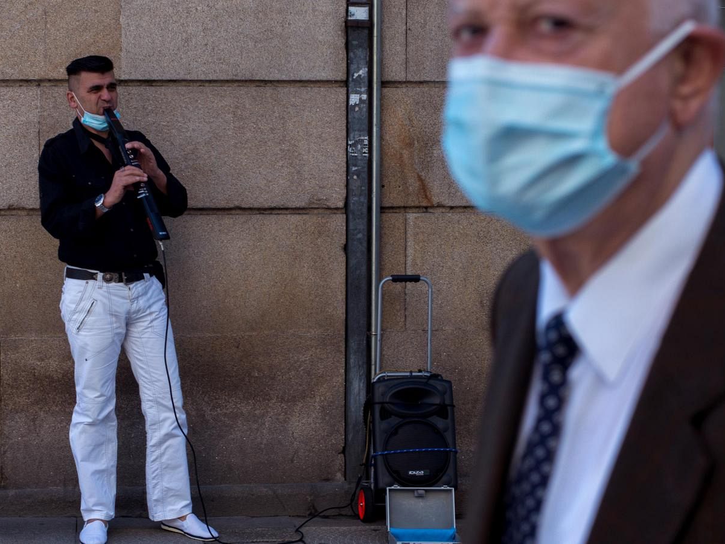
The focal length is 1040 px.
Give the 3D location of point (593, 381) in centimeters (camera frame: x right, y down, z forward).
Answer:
(28, 13, 127)

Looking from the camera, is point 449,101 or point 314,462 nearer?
point 449,101

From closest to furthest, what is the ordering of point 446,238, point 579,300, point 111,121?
point 579,300 < point 111,121 < point 446,238

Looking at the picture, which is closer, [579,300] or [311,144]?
[579,300]

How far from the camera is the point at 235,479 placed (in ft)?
20.4

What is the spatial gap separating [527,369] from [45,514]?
5283 millimetres

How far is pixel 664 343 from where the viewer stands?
3.79ft

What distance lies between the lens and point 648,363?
121 centimetres

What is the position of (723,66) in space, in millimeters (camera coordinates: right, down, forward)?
(415, -237, 1198)

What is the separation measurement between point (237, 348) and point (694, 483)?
5192mm

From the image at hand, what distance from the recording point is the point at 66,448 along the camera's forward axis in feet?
20.0

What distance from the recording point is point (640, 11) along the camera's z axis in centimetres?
119

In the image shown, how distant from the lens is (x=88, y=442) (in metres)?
5.36

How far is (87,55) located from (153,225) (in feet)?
5.01

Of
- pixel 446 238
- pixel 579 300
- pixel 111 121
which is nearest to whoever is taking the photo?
pixel 579 300

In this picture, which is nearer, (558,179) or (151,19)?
(558,179)

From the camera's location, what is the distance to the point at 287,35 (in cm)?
607

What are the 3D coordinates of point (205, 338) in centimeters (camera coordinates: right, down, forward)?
(-92, 39, 614)

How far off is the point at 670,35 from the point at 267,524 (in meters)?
5.24

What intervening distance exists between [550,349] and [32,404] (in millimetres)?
5246

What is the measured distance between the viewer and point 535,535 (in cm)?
131

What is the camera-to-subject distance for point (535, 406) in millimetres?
1395

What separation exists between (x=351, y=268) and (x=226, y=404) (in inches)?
42.7
